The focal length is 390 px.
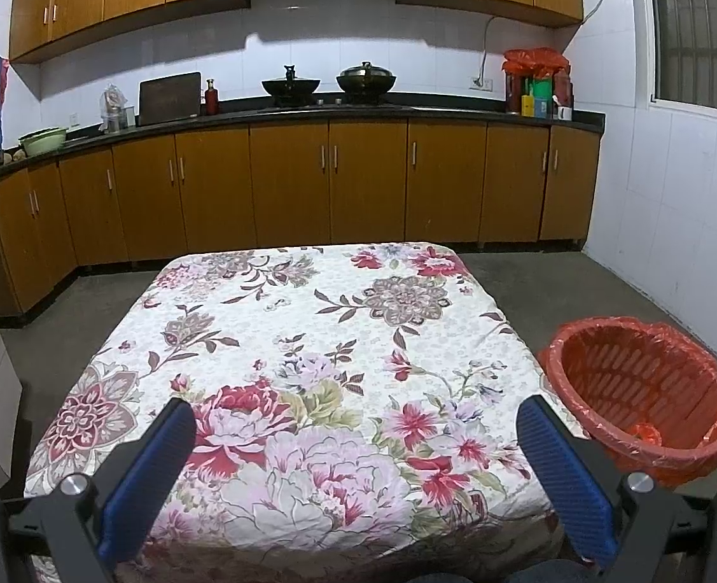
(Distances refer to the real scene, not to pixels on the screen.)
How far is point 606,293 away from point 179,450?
2.02 meters

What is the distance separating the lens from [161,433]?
90 mm

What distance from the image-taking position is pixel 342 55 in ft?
6.67

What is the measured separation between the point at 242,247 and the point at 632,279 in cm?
206.4

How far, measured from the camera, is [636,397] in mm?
486

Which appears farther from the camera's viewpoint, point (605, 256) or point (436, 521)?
point (605, 256)

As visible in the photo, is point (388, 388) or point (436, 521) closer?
point (436, 521)

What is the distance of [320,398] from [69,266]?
2116 millimetres

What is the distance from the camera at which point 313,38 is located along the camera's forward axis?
6.461 ft

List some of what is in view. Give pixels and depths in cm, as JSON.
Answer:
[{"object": "floral cloth", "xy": [296, 363], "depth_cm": 42.9}]

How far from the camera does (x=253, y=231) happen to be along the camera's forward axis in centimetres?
190.2

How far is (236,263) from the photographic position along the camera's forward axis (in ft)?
2.27

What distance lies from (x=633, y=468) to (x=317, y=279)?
0.52m

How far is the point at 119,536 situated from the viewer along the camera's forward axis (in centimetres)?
6.0

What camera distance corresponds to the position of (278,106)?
1927mm

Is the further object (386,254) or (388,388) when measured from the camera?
(386,254)

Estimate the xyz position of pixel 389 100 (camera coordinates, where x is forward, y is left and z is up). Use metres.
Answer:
(2.155, -0.184, 1.152)

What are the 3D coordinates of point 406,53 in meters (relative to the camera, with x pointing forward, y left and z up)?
(2.061, -0.295, 1.451)
